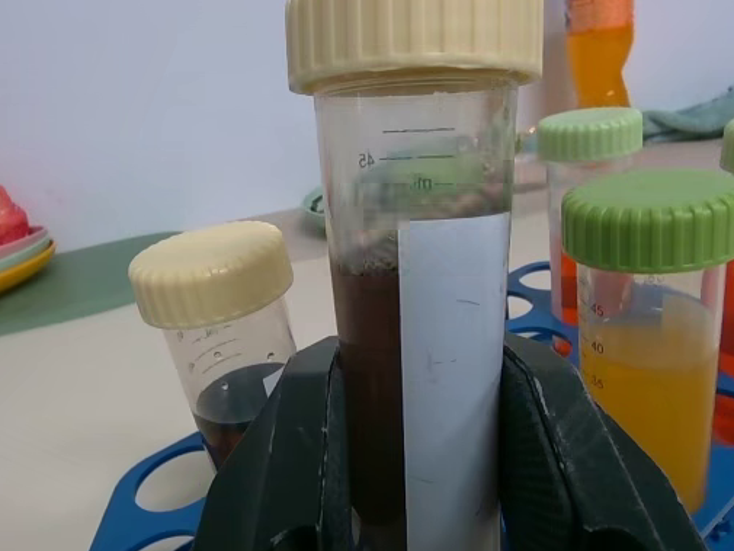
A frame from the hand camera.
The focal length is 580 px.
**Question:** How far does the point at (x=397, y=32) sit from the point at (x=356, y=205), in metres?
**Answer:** 0.021 m or so.

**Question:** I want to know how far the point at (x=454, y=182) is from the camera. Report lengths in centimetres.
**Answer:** 7.3 cm.

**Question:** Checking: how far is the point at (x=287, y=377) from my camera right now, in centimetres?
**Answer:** Close to 7.8 cm.

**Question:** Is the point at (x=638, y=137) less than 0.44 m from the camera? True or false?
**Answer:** True

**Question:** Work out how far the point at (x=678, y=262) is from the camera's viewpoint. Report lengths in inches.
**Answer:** The depth is 4.3 in.

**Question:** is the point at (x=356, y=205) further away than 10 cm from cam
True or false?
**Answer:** False

